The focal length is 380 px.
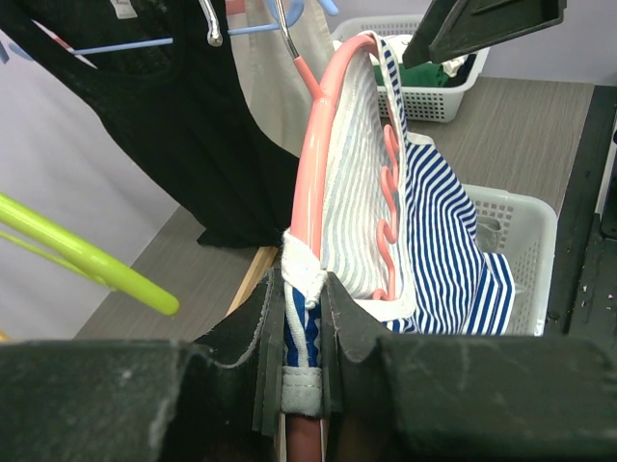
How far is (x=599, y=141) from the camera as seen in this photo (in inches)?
25.33

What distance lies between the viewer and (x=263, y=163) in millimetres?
461

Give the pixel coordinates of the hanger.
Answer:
(323, 125)

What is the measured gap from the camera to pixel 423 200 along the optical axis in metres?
0.360

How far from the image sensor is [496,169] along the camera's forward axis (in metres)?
0.663

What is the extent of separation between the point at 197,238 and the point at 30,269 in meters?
0.282

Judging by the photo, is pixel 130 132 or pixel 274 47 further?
pixel 130 132

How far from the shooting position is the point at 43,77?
567 millimetres

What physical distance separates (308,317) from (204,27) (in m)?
0.324

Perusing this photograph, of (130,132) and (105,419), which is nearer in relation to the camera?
(105,419)

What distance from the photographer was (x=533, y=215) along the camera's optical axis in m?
0.486

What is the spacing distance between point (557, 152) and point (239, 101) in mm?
562

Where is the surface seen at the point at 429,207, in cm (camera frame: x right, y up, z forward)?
(11.5, 2.5, 36.4)

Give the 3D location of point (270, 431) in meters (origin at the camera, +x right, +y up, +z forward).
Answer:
(-0.008, -0.041, 0.077)

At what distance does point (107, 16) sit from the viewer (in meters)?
0.366

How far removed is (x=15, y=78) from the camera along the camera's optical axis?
54.0cm

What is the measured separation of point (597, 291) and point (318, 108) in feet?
1.737

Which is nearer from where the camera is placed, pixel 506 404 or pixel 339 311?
pixel 506 404
